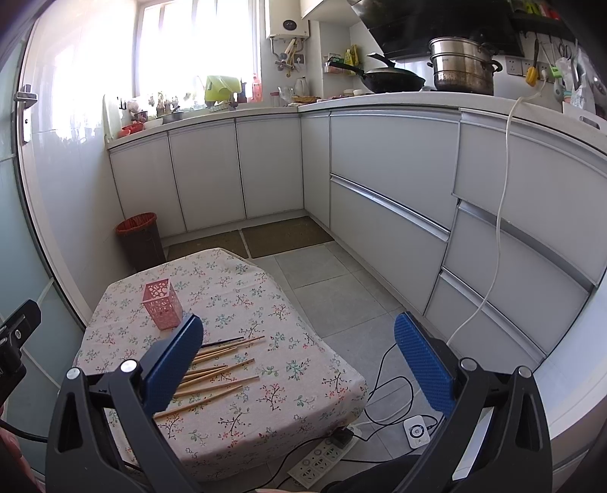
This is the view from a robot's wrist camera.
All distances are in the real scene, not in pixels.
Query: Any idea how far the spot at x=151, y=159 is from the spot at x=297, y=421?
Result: 1406 mm
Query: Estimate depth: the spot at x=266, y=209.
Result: 1520 mm
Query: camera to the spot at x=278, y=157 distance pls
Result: 1366 mm
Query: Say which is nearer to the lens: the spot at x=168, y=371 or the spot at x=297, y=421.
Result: the spot at x=168, y=371
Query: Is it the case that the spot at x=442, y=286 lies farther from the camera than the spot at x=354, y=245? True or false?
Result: false
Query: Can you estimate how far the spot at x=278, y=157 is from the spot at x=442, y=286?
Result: 1171 mm
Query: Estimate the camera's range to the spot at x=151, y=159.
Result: 1080 mm
